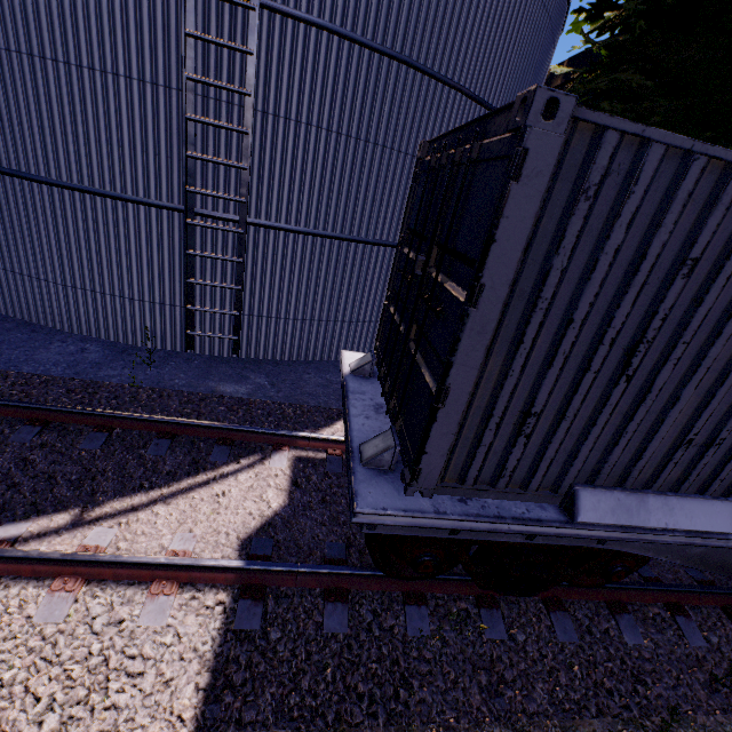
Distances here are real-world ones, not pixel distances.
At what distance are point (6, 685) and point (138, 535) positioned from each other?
125 cm

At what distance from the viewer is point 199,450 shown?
16.2 ft

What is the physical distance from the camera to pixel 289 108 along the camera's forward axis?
6145 millimetres

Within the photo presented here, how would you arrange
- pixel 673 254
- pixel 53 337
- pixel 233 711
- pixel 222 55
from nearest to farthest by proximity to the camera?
pixel 673 254 < pixel 233 711 < pixel 222 55 < pixel 53 337

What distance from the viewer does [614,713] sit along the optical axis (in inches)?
126

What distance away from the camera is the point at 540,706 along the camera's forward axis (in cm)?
314

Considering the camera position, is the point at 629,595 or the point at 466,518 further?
the point at 629,595

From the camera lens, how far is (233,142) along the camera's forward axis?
20.2 ft

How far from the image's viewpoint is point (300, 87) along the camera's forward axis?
6055 mm

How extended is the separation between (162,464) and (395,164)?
6657 millimetres

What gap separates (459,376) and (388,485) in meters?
1.10

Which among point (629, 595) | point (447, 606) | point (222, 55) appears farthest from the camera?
point (222, 55)

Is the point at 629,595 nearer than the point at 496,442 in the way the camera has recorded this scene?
No

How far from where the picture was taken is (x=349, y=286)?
8.02 metres

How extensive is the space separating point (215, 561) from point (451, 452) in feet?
7.90

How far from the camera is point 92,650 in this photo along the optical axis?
2824mm

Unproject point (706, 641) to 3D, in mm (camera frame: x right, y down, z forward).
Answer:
(3644, 2946, 3920)

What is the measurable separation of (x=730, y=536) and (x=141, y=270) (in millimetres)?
8874

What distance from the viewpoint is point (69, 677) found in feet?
8.79

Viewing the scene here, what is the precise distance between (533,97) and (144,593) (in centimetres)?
452

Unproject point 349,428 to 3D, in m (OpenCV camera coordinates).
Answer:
(-0.16, 0.60, 3.52)

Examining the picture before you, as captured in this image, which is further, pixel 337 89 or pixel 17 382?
pixel 337 89

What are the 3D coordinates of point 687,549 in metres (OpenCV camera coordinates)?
(3.04, 1.73, 3.45)
